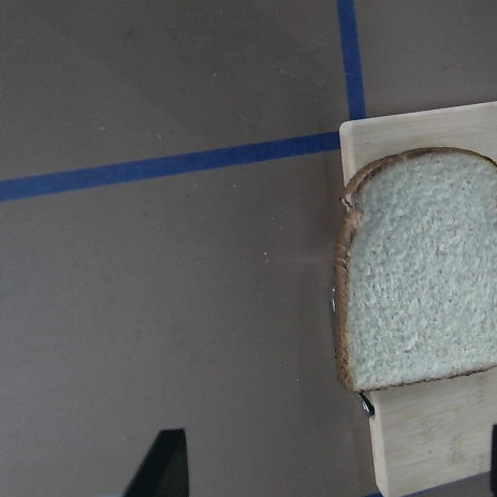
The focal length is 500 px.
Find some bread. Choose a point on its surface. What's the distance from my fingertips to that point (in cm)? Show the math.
Where the fingertips would meet: pixel (335, 437), depth ≈ 16.0 cm
Bread: pixel (423, 249), depth ≈ 28.8 cm
Ahead = object depth − fingertip depth = 28.8 − 16.0 = 12.8 cm
Right of the fingertips ≈ 6.0 cm
Down from the fingertips ≈ -6.2 cm
Total distance = √(ahead² + right² + down²) = √(12.8² + 6.0² + (-6.2)²) = 15.4 cm
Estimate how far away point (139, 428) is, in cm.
29.0
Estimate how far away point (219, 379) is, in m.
0.295
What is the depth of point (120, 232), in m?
0.267
